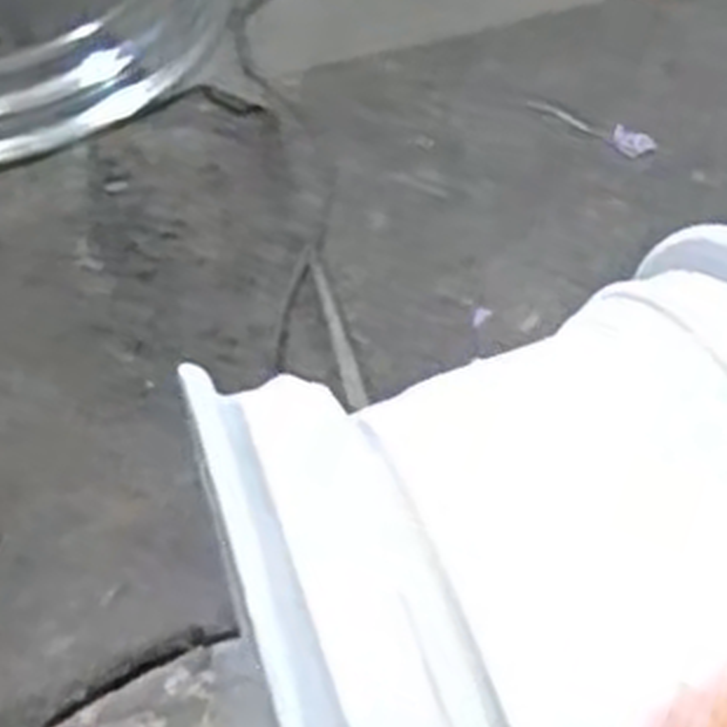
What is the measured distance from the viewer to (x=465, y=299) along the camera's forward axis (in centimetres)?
113.4

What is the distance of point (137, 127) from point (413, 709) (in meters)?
0.845

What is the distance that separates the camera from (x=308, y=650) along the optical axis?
42.4 cm

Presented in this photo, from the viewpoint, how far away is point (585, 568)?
506 millimetres

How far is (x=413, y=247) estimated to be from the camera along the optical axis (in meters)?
1.111

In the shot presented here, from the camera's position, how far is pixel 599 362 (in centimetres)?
55.8

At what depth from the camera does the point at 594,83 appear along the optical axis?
1185mm

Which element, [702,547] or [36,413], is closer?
[702,547]

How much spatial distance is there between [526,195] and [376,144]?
0.126 metres

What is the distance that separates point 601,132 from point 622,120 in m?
0.019

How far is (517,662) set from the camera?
0.503 m

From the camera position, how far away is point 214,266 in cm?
110.7

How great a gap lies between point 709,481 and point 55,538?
58.3 centimetres

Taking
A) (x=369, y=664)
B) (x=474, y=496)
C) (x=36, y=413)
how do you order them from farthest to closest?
(x=36, y=413) > (x=474, y=496) > (x=369, y=664)

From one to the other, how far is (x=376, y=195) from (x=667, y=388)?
61.6cm

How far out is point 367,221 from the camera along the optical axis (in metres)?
1.108

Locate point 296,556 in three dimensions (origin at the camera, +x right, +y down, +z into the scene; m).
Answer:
(-0.019, 0.057, 0.445)

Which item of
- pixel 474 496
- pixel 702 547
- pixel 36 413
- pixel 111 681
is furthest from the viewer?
pixel 36 413

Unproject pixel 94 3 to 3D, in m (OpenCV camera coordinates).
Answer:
(-0.218, -0.293, 1.199)

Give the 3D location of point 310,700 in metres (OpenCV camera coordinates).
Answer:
(-0.014, 0.092, 0.415)

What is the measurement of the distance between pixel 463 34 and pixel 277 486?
852 millimetres

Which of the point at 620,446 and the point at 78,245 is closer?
the point at 620,446
